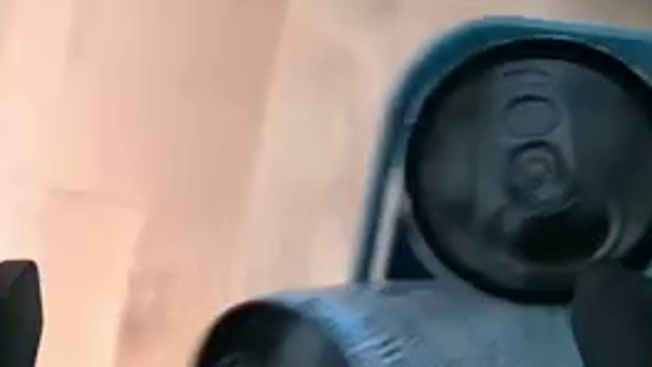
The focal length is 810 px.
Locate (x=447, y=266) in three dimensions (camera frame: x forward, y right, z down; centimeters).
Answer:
(16.5, 2.4, 1.6)

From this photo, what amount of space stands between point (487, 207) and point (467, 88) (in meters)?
0.024

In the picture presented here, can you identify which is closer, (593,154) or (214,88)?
(593,154)

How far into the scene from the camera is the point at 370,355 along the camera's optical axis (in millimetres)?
170

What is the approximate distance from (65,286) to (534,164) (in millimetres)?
258

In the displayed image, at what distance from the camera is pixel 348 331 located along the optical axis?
17.1 cm

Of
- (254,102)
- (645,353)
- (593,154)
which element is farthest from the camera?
(254,102)

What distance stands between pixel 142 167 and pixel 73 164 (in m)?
0.035

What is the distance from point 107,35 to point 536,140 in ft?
0.805

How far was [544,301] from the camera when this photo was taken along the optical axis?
0.524ft

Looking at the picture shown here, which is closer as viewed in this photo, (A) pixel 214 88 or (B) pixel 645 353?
(B) pixel 645 353

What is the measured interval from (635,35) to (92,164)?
0.758 ft

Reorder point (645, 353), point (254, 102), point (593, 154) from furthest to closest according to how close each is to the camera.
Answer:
point (254, 102) → point (593, 154) → point (645, 353)

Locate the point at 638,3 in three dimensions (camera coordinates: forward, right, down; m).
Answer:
(0.305, 0.114, -0.067)

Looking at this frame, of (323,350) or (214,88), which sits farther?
(214,88)

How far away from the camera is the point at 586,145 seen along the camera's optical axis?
0.159 metres

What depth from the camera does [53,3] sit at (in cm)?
36.0

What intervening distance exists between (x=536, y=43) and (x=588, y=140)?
21mm

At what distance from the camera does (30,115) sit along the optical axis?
362 mm

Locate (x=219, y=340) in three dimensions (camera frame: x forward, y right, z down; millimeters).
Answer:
(182, -25, 36)

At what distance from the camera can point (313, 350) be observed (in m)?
0.171

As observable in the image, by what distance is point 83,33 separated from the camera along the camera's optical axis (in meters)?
0.357

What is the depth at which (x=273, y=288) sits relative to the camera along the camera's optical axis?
0.336 metres
